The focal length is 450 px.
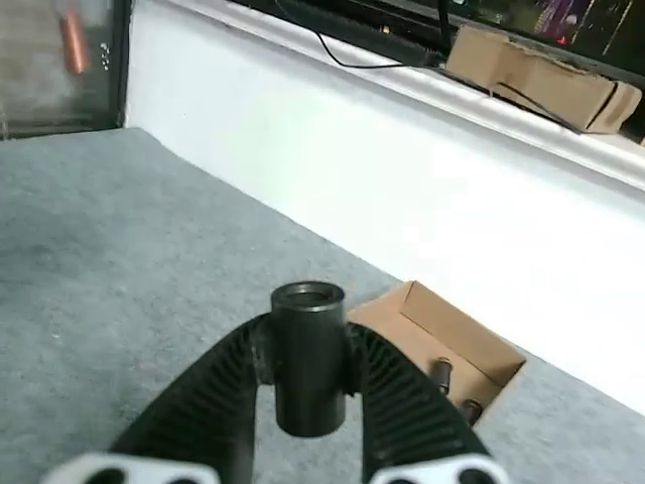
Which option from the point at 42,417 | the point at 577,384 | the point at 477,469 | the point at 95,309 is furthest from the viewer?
the point at 577,384

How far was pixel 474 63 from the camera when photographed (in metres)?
0.496

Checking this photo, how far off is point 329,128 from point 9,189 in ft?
1.316

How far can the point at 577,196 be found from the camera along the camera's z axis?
0.509 m

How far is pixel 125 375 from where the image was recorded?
1.226 ft

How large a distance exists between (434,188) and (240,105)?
323mm

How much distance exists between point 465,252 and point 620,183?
188mm

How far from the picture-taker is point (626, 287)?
20.27 inches

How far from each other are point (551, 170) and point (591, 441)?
0.943 ft

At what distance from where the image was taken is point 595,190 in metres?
0.499

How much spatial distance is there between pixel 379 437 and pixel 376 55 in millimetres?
525

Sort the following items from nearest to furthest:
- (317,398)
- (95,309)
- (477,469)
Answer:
(477,469) → (317,398) → (95,309)

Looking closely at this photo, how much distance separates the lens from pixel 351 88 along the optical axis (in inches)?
23.44

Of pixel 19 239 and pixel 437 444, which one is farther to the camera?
pixel 19 239

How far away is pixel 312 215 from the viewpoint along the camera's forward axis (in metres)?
0.689

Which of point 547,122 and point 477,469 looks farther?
point 547,122

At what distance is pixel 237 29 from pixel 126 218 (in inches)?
12.29

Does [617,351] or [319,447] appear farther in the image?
[617,351]

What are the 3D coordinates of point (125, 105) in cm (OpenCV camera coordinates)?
(-37.3, -24.4, 81.2)

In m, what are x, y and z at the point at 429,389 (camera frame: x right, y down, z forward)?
(0.020, 0.032, 0.098)

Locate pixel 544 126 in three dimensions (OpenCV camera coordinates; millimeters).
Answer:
(220, -122, 481)

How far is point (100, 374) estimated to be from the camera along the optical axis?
368 mm

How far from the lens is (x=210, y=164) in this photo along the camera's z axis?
0.759 meters
